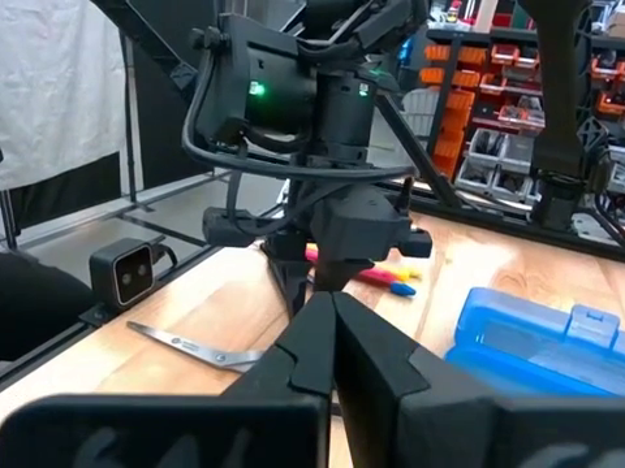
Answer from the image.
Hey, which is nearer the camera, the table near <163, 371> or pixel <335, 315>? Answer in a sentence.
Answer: Depth-wise, of the table near <163, 371> and pixel <335, 315>, the nearer is pixel <335, 315>.
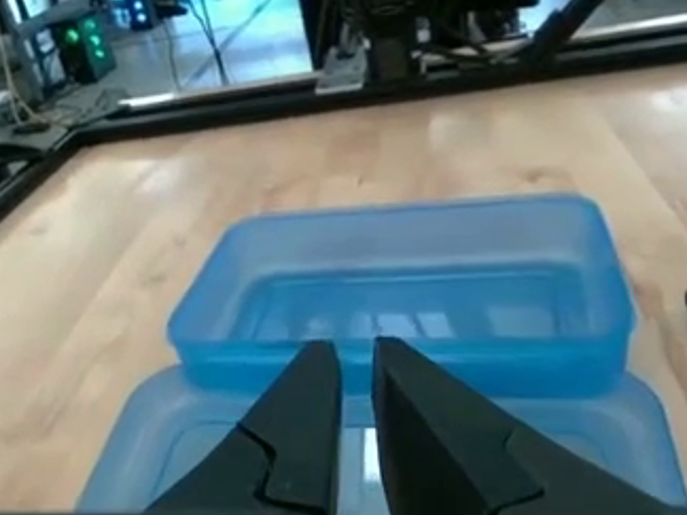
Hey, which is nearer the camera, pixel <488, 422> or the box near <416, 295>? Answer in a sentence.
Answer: Depth-wise, of pixel <488, 422> and the box near <416, 295>, the nearer is pixel <488, 422>.
